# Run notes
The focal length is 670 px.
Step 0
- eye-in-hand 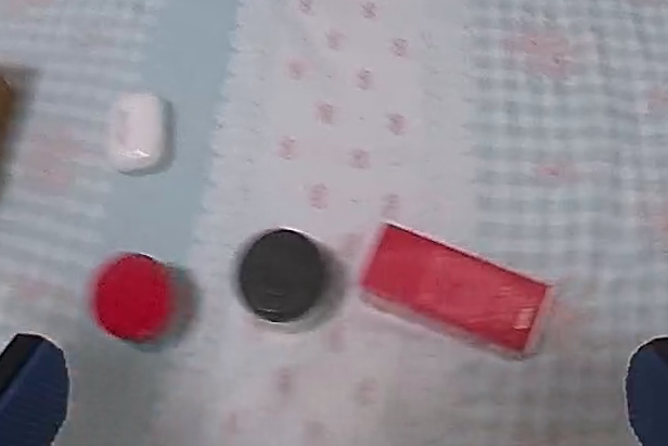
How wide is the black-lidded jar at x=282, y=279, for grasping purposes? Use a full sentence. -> The breadth of the black-lidded jar at x=282, y=279 is about 54 mm.
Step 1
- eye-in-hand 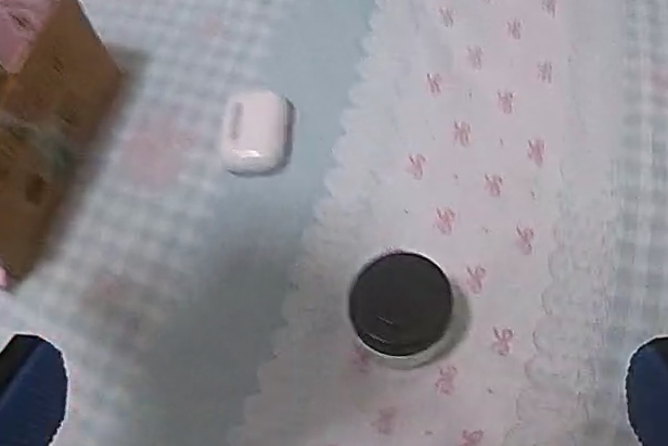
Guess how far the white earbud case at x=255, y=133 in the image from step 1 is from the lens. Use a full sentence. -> The camera depth at the white earbud case at x=255, y=133 in the image from step 1 is 396 mm.
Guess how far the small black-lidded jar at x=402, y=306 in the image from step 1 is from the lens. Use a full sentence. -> The z-distance from the camera to the small black-lidded jar at x=402, y=306 in the image from step 1 is 300 mm.
